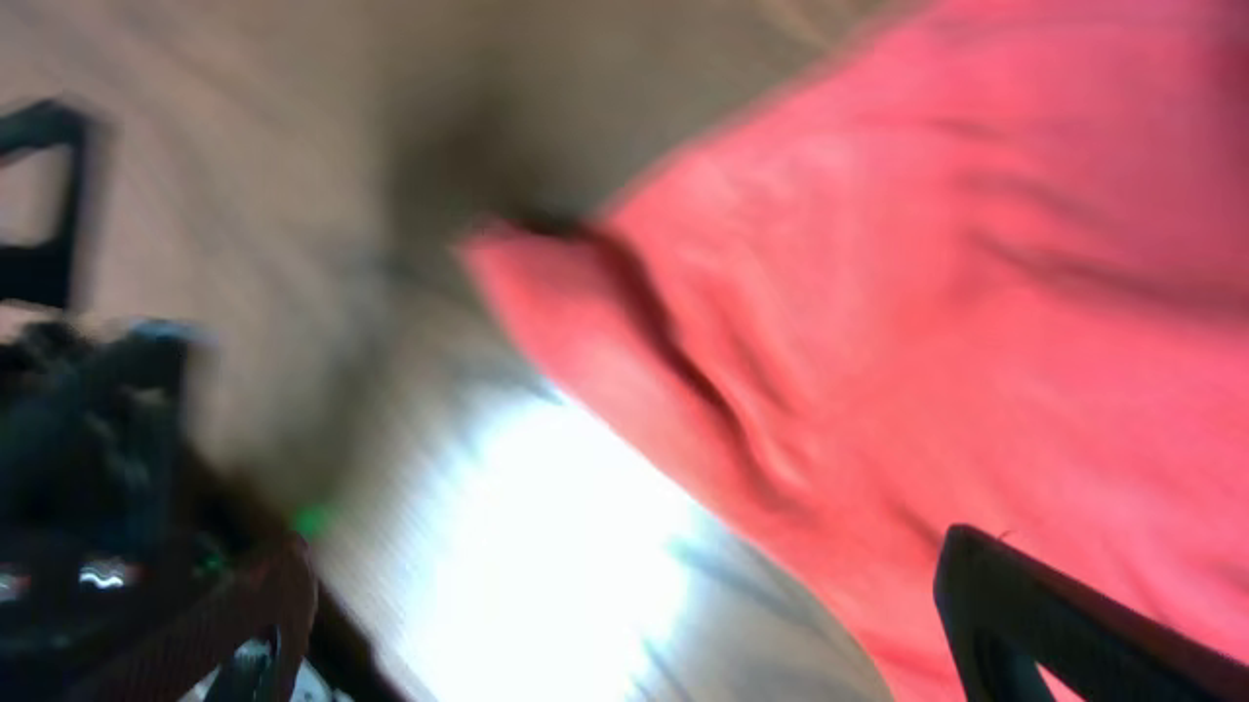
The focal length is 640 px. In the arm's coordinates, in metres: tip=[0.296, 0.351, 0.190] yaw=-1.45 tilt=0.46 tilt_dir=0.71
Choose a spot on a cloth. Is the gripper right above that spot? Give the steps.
Cloth: at (894, 312)
Where the gripper would land: (739, 407)
Error right in the image ≈ 0.064 m
Error up in the image ≈ 0.043 m
Image right, in the arm's axes = (cos(yaw), sin(yaw)) = (cos(-1.45), sin(-1.45)) = (0.121, -0.993)
Image up, in the arm's axes = (-sin(yaw), cos(yaw)) = (0.993, 0.121)
Move = error right × image right + error up × image up = 0.064 × (0.121, -0.993) + 0.043 × (0.993, 0.121) = (0.050, -0.058) m
Goal = tip + move = (0.296, 0.351) + (0.050, -0.058) = (0.346, 0.293) m
Length of the move = √(0.050² + (-0.058)²) = 0.077 m
Lined up (within 0.02 m)? 0.077 ≥ 0.02, so no
